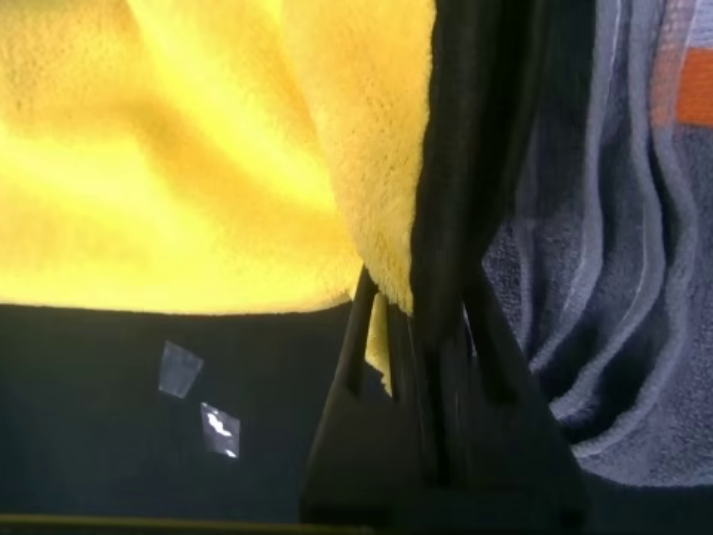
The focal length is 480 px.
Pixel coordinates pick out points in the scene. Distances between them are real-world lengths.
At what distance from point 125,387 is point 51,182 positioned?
4.08 inches

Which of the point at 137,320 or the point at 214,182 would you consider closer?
the point at 214,182

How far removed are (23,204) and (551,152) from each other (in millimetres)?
219

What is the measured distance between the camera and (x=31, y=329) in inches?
9.89

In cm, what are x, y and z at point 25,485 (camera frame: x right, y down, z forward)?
(-19.4, 12.8, 28.8)

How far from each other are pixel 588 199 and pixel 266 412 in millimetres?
165

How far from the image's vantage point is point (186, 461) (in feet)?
0.819

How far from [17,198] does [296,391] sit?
15.0cm

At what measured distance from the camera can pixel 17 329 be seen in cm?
25.4

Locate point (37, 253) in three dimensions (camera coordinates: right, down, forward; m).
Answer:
(-0.138, -0.006, 0.215)

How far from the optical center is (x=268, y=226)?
0.181m

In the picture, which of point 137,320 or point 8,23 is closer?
point 8,23

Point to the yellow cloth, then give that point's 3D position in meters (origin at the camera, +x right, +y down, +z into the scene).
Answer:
(352, 179), at (-0.001, -0.024, 0.131)

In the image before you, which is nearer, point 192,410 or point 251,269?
point 251,269

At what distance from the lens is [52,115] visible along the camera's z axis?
19.8cm

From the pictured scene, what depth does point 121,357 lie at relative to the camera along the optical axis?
0.790 feet

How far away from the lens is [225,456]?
0.241m

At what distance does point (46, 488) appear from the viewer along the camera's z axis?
28.4cm
